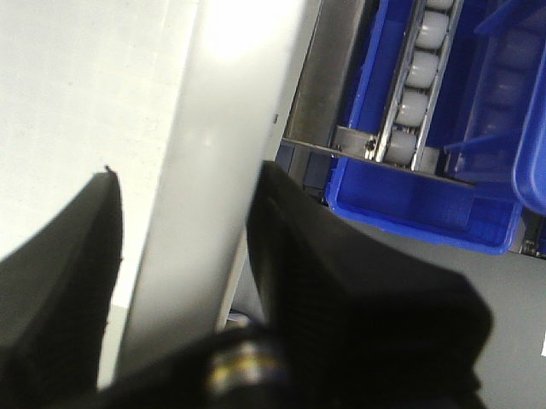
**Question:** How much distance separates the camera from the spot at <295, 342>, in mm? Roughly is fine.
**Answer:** ~83 mm

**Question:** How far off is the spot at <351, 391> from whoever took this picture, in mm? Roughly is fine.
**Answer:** ~64 mm

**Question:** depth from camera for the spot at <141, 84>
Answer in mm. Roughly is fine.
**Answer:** ~279 mm

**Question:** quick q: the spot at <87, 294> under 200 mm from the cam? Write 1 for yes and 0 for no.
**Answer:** 1

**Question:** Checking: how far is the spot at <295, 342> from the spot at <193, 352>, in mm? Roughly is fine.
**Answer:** ~26 mm

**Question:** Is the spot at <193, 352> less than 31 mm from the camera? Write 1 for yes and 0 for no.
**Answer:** 0

